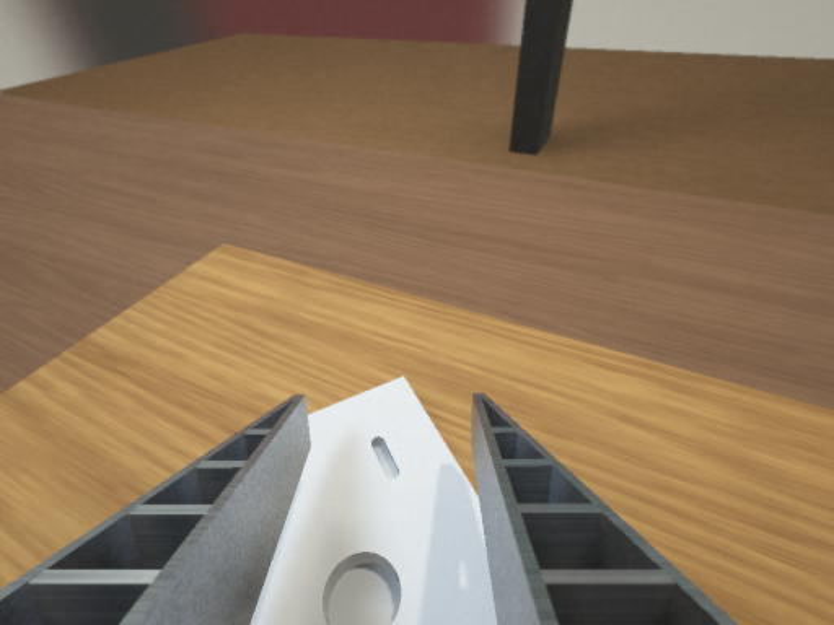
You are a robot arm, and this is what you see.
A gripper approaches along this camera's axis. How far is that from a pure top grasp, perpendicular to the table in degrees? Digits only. 49
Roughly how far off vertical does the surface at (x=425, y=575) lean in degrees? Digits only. 90
